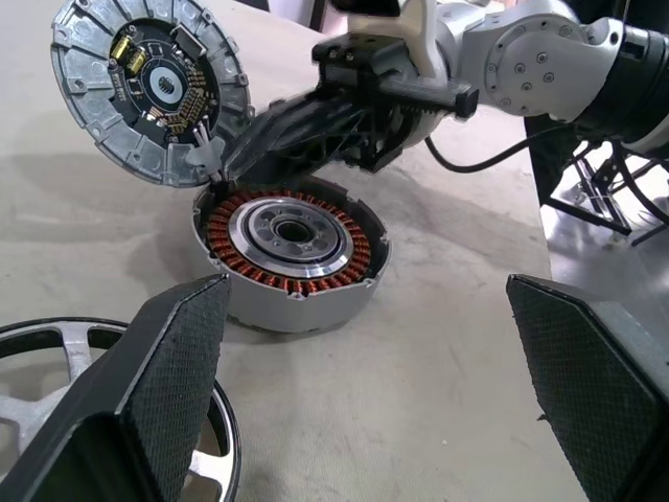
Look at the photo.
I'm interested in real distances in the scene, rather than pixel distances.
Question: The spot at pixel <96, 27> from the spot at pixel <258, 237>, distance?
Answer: 10.4 cm.

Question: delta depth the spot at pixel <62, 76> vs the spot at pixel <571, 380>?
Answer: 6.9 cm.

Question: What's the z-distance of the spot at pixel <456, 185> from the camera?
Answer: 35.3 cm.

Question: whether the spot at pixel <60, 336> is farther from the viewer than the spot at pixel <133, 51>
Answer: No.

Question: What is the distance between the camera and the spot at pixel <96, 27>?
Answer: 15.7 cm.

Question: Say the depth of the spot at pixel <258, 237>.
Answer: 18.8 cm.

